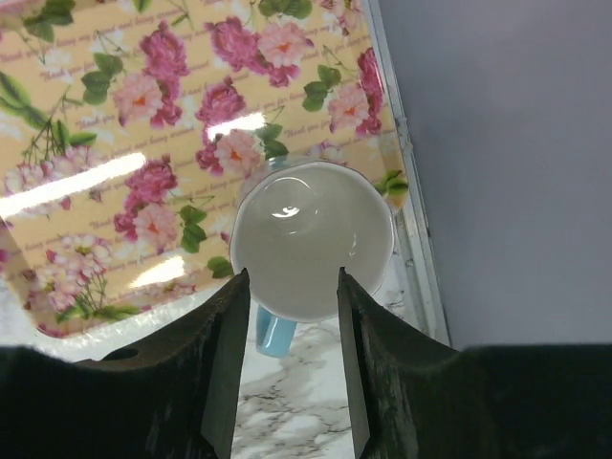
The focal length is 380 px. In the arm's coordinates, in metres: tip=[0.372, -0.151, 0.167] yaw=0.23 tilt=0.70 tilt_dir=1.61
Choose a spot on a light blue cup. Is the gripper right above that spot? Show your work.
Light blue cup: at (296, 244)
Spot straight below the gripper: (277, 240)
Error right in the image ≈ 0.012 m
Error up in the image ≈ -0.005 m
Image right, in the arm's axes = (cos(yaw), sin(yaw)) = (cos(0.23), sin(0.23)) = (0.974, 0.228)
Image up, in the arm's axes = (-sin(yaw), cos(yaw)) = (-0.228, 0.974)
Move = error right * image right + error up * image up = 0.012 * (0.974, 0.228) + (-0.005) * (-0.228, 0.974) = (0.013, -0.002) m
Goal = tip + move = (0.372, -0.151) + (0.013, -0.002) = (0.385, -0.153) m
Distance to move = sqrt(0.013^2 + (-0.002)^2) = 0.013 m
Lined up (within 0.02 m)? 0.013 < 0.02, so yes
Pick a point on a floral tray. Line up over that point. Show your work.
Floral tray: at (143, 107)
Spot straight below the gripper: (277, 240)
Error right in the image ≈ -0.086 m
Error up in the image ≈ 0.084 m
Image right, in the arm's axes = (cos(yaw), sin(yaw)) = (cos(0.23), sin(0.23)) = (0.974, 0.228)
Image up, in the arm's axes = (-sin(yaw), cos(yaw)) = (-0.228, 0.974)
Move = error right * image right + error up * image up = -0.086 * (0.974, 0.228) + 0.084 * (-0.228, 0.974) = (-0.103, 0.062) m
Goal = tip + move = (0.372, -0.151) + (-0.103, 0.062) = (0.269, -0.089) m
Distance to move = sqrt((-0.103)^2 + 0.062^2) = 0.120 m
Lined up before the move (within 0.02 m)? 0.120 >= 0.02, so no
